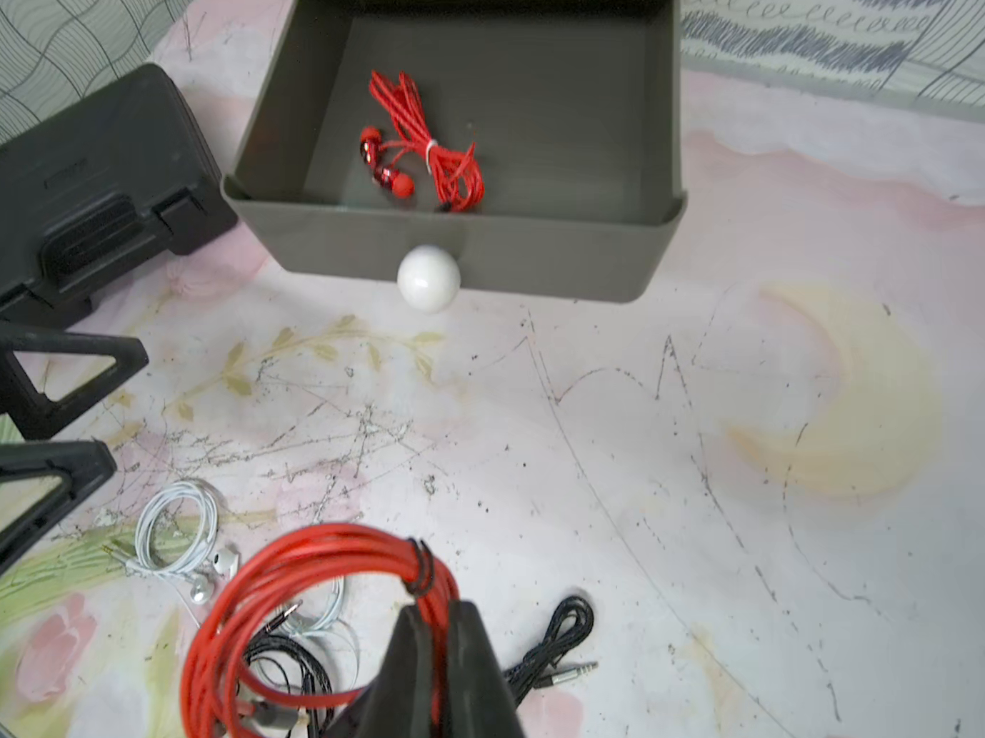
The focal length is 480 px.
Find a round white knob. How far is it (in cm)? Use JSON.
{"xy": [427, 277], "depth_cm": 21.1}
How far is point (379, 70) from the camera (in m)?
0.30
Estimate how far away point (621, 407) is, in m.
0.36
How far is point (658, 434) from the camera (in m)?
0.35
